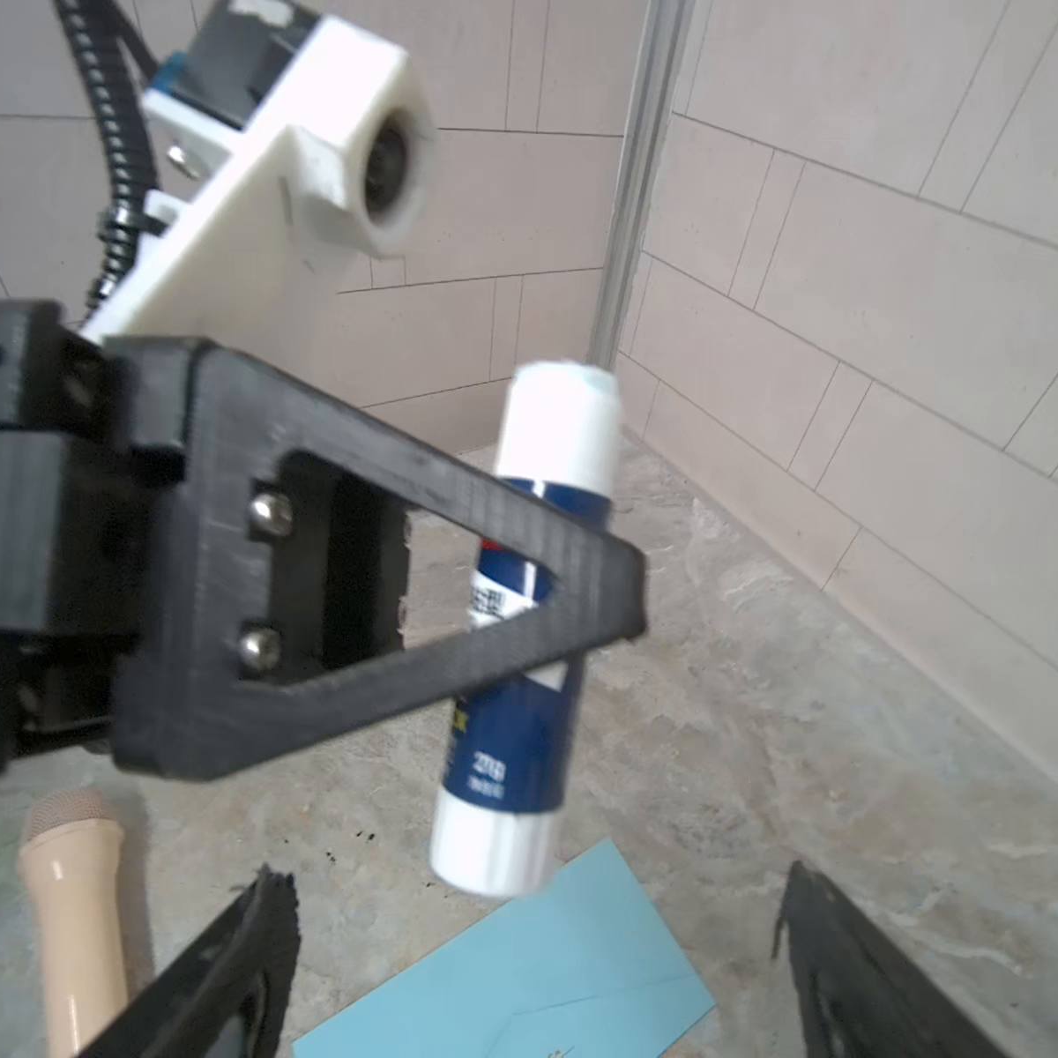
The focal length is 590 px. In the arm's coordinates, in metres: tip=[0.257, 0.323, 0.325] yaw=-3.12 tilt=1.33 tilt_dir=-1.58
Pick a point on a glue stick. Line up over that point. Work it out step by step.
Glue stick: at (510, 734)
Where the gripper would land: below the image
Error right in the image ≈ -0.004 m
Error up in the image ≈ 0.025 m
Image right, in the arm's axes = (cos(yaw), sin(yaw)) = (cos(-3.12), sin(-3.12)) = (-1.000, -0.022)
Image up, in the arm's axes = (-sin(yaw), cos(yaw)) = (0.022, -1.000)
Move = error right * image right + error up * image up = -0.004 * (-1.000, -0.022) + 0.025 * (0.022, -1.000) = (0.005, -0.025) m
New position = tip + move = (0.257, 0.323) + (0.005, -0.025) = (0.262, 0.298) m
Distance to move = sqrt(0.005^2 + (-0.025)^2) = 0.025 m
Lined up already (within 0.02 m)? 0.025 >= 0.02, so no
